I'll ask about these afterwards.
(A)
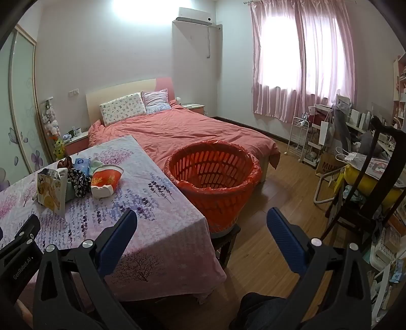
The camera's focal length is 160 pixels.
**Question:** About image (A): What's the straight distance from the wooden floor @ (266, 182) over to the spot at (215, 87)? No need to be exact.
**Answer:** Approximately 2.5 m

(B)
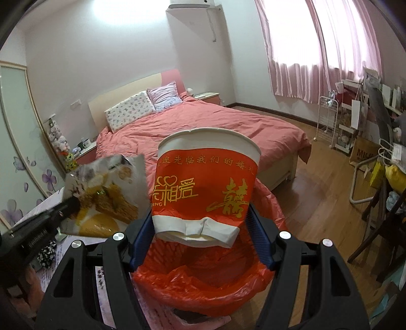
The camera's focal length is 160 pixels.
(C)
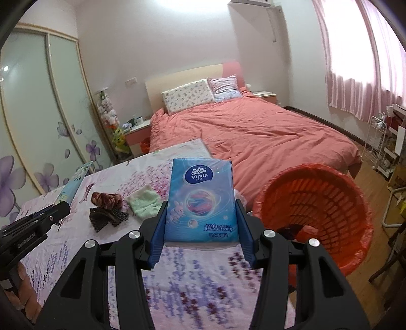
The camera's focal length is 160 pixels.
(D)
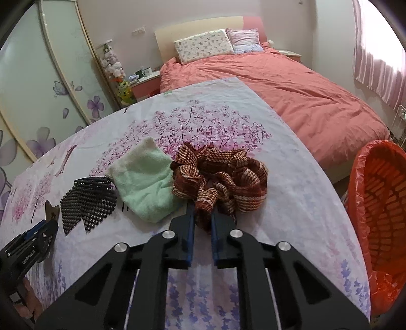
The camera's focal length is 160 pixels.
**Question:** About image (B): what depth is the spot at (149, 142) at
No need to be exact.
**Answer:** Approximately 1.2 m

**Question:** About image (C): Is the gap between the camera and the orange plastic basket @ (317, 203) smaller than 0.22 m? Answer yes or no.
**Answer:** No

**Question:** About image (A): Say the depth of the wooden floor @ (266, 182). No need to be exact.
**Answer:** Approximately 1.5 m

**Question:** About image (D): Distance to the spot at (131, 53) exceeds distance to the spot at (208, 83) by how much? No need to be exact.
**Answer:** Approximately 1.2 m

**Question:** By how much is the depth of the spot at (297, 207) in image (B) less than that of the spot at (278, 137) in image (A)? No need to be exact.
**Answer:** 1.5 m

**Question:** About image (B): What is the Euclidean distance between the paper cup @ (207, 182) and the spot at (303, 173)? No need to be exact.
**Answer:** Approximately 1.4 m

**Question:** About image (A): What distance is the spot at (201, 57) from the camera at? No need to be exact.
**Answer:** Approximately 2.6 m

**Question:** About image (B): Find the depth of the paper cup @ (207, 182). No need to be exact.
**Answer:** Approximately 0.1 m

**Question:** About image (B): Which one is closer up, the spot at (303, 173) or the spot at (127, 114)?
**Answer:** The spot at (303, 173)

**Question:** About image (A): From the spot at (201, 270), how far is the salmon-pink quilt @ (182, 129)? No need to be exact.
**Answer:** Approximately 1.3 m

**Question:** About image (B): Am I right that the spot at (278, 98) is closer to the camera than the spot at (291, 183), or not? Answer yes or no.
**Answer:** No

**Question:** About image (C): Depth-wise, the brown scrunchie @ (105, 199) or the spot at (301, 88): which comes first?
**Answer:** The brown scrunchie @ (105, 199)

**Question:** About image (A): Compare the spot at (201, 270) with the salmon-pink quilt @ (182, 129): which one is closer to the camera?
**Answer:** The spot at (201, 270)

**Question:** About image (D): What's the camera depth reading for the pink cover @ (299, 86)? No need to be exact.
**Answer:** Approximately 0.8 m

